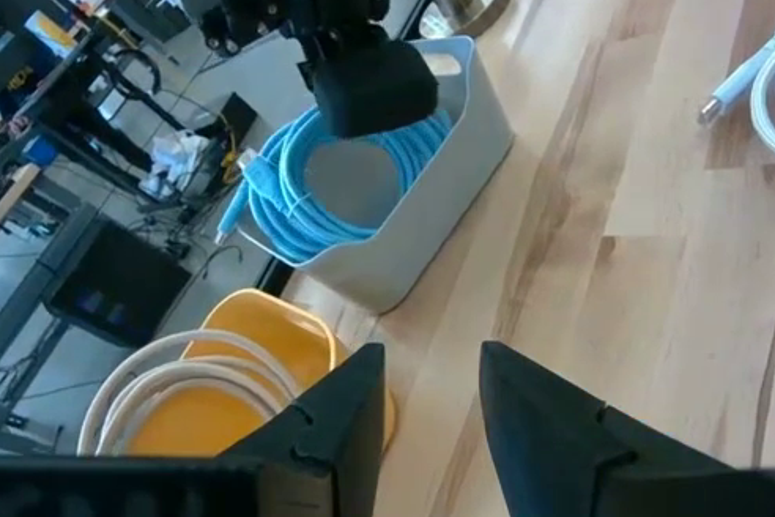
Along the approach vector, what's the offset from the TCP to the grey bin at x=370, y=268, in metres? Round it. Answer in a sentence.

Looking down the gripper's axis, the fingertips are behind the grey bin at x=370, y=268 by 0.22 metres.

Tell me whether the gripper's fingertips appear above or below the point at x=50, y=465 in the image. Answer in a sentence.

In the image, the gripper's fingertips are above the point at x=50, y=465.

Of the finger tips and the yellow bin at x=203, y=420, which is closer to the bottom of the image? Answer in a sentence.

The yellow bin at x=203, y=420 is closer to the bottom edge than the finger tips.

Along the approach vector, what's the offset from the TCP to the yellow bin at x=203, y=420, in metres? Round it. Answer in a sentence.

Looking down the gripper's axis, the fingertips are behind the yellow bin at x=203, y=420 by 0.20 metres.

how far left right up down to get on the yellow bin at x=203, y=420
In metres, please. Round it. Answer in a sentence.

The lateral and vertical move bringing the gripper in line with the yellow bin at x=203, y=420 is 0.13 metres left and 0.16 metres down.

